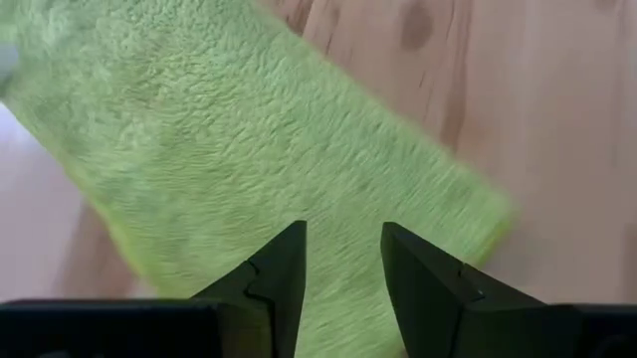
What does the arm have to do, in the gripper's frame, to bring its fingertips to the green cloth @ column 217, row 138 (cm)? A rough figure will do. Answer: 6 cm left, 2 cm up, 6 cm forward
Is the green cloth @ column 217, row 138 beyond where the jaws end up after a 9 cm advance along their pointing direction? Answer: no
